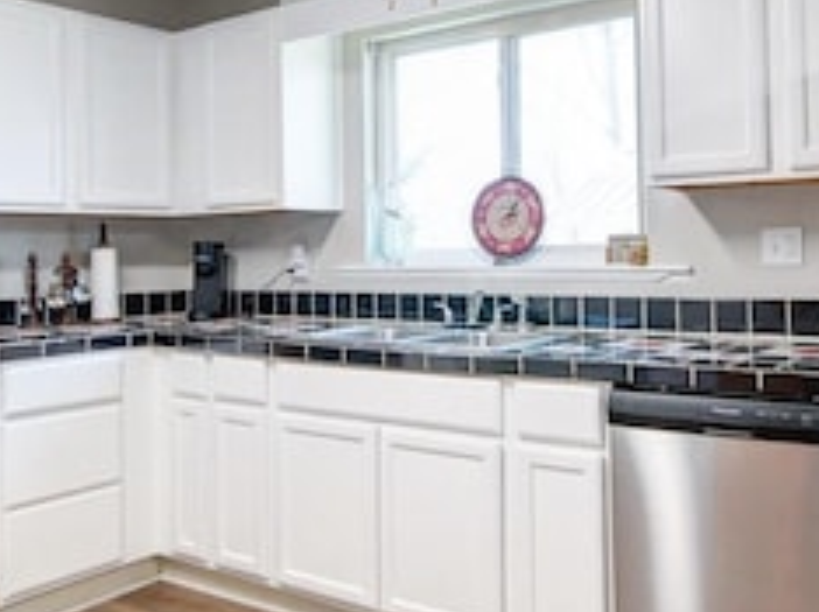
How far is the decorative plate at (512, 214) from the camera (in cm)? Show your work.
Edge pixels: (507, 175), (507, 262)
True size ~ 30.6 cm
Apparent size = 262 - 175 = 87 px
Focal length ~ 900 px
Depth = focal length * true size / apparent size = 900 * 30.6 / 87 = 316.6 cm
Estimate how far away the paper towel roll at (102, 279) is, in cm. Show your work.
Edge pixels: (102, 245), (105, 322)
True size ~ 31.7 cm
Apparent size = sqrt((105 - 102)**2 + (322 - 245)**2) = 77 px
Depth = focal length * true size / apparent size = 900 * 31.7 / 77 = 370.5 cm
